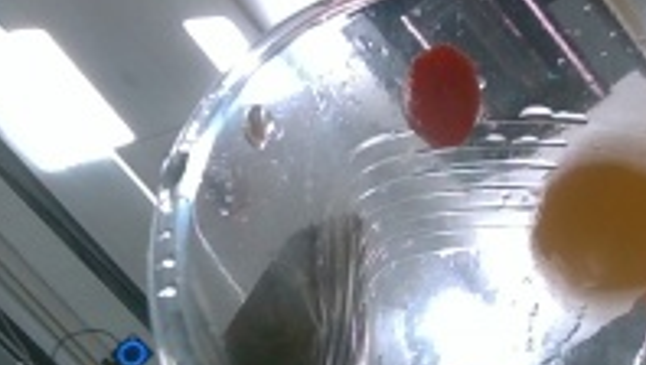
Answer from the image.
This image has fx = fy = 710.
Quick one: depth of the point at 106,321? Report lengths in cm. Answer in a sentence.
The distance from the camera to the point at 106,321 is 285.1 cm.
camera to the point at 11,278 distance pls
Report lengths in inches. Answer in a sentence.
The depth of the point at 11,278 is 111.1 in.
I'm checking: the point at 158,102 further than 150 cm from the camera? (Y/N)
Y.
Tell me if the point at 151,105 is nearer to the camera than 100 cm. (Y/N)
N.
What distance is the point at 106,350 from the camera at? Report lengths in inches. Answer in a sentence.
The point at 106,350 has a depth from the camera of 113.4 in.
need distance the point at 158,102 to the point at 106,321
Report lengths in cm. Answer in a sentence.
distance from the point at 158,102 to the point at 106,321 is roughly 84.9 cm
